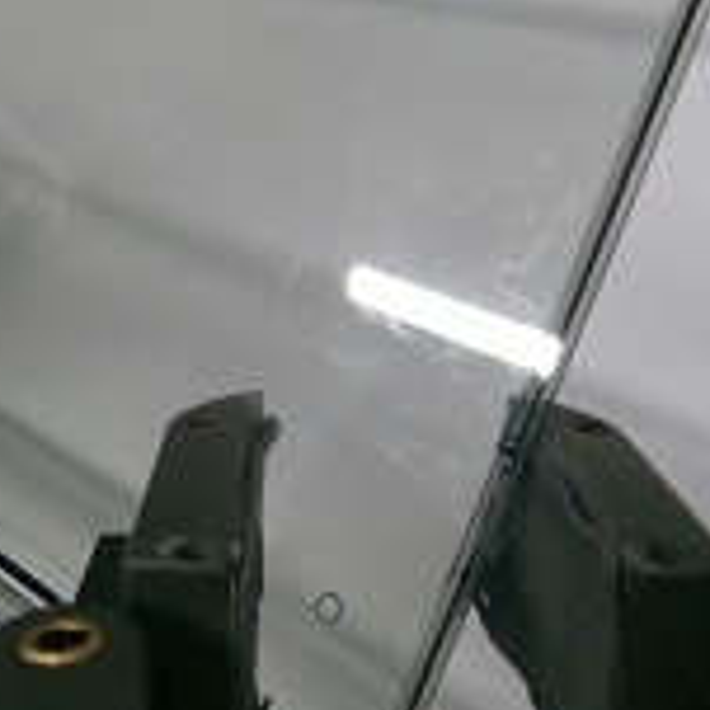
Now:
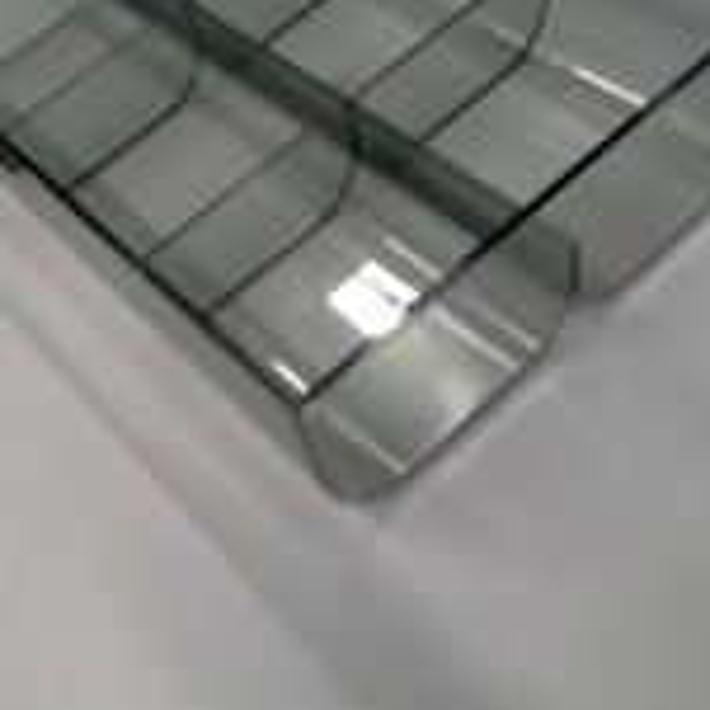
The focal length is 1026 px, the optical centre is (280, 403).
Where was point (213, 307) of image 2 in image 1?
out of view
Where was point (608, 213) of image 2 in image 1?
out of view
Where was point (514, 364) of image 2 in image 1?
out of view
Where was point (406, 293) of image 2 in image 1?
out of view
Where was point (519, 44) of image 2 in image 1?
out of view
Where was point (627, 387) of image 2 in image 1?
out of view
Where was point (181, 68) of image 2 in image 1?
out of view
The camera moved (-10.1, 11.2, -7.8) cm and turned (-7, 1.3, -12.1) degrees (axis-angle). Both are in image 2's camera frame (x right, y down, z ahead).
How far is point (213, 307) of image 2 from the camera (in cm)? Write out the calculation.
Same point in image 1: out of view, so can't triangulate
Depth ≈ 22.1 cm
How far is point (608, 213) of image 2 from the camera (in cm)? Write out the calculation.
Same point in image 1: out of view, so can't triangulate
Depth ≈ 17.7 cm
